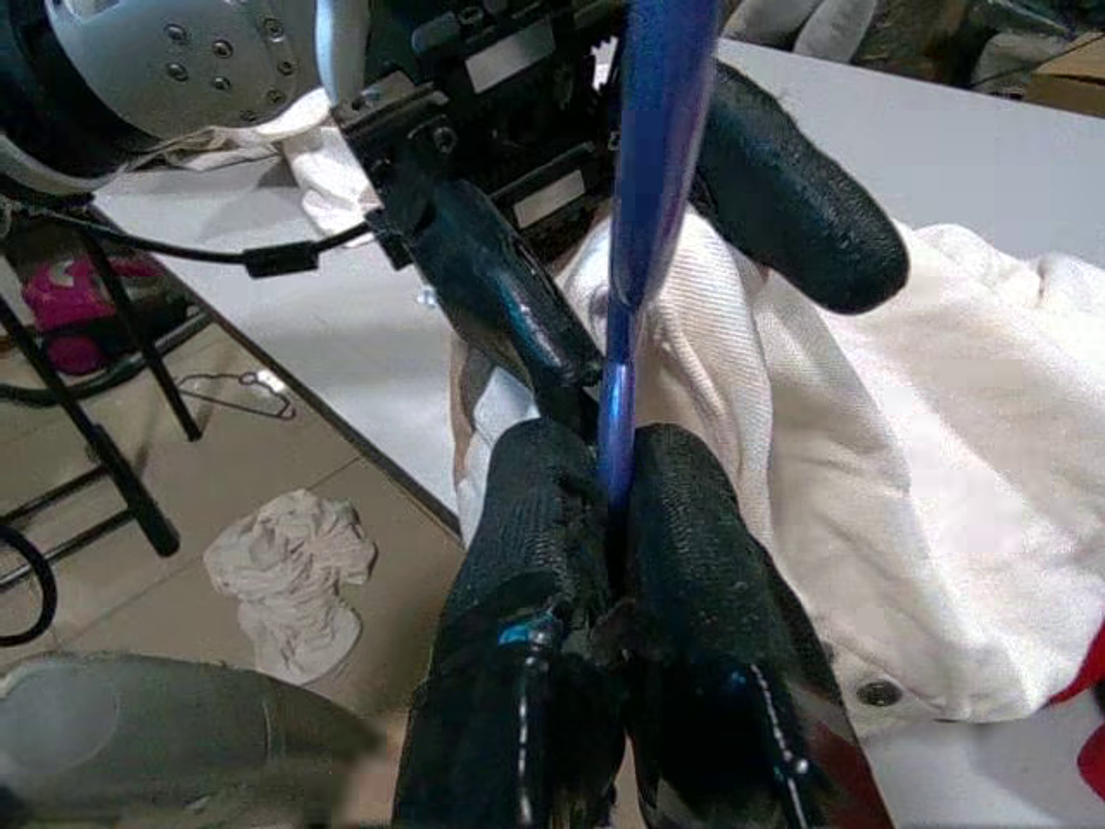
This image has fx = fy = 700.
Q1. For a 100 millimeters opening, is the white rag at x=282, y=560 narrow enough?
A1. No

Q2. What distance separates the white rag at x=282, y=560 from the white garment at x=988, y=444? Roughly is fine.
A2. 1096 millimeters

